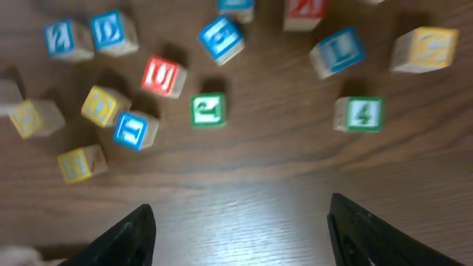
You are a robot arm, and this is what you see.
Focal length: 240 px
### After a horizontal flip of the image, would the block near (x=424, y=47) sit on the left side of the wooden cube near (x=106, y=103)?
yes

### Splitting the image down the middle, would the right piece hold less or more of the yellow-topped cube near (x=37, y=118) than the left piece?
less

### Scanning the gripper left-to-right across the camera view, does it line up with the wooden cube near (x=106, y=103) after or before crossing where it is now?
before

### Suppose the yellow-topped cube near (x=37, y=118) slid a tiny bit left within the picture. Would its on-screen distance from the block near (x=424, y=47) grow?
yes

